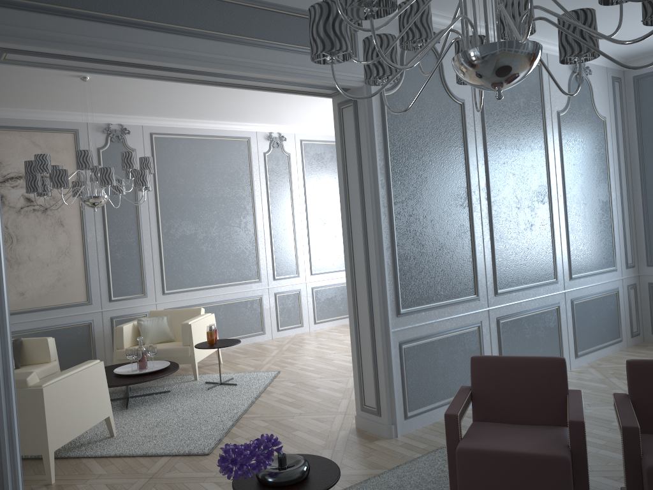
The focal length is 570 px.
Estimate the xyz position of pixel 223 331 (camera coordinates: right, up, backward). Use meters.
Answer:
(-1.24, -1.16, -6.83)

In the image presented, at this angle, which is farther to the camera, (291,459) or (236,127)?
(236,127)

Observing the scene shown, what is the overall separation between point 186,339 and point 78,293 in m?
1.40

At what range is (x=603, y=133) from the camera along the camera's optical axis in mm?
5247

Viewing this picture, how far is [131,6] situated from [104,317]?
415 cm

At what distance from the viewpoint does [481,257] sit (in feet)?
13.5

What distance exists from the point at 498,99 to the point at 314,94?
7.14 feet

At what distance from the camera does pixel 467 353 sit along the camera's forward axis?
3961 mm

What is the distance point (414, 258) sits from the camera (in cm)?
369

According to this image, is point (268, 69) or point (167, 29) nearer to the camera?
point (167, 29)

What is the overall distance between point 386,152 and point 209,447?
2167 millimetres

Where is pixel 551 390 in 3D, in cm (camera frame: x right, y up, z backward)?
(106, -74, -267)

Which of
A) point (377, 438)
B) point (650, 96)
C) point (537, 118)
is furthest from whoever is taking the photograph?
point (650, 96)

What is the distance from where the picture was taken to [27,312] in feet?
18.3

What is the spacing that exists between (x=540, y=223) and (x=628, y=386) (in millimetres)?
2185

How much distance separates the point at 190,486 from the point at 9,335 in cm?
133

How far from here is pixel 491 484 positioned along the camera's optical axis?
7.59 feet

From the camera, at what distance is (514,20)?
72.8 inches

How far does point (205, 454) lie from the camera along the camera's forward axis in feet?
11.4

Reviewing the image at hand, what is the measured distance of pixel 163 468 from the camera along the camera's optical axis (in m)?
3.32

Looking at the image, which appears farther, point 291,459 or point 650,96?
point 650,96

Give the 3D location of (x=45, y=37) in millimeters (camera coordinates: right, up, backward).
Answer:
(-1200, 844, -2415)

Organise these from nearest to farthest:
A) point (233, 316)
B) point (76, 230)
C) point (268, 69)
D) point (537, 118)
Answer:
point (268, 69) < point (537, 118) < point (76, 230) < point (233, 316)
